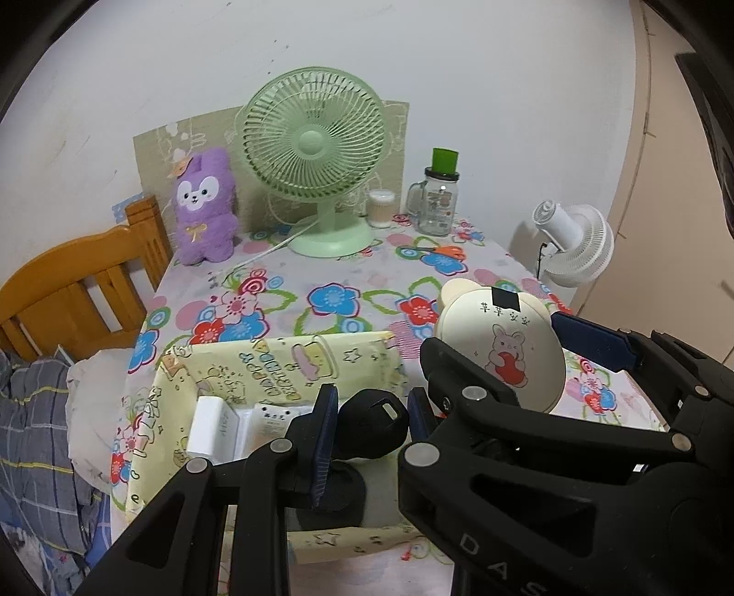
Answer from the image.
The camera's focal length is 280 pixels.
the yellow patterned fabric box at (294, 361)/the small black rounded gadget at (374, 425) farther from lens = yellow patterned fabric box
straight-line distance the spot at pixel (165, 322) to the small black rounded gadget at (374, 425) (cm) = 40.0
sensor-to-spot at pixel (273, 420) distance (cm) = 23.1
depth of the spot at pixel (286, 449) (cm) = 7.0
the spot at pixel (166, 438) camera range (cm) = 15.9
camera-to-spot at pixel (220, 411) distance (cm) = 21.0
depth to the spot at pixel (169, 250) (cm) = 49.8
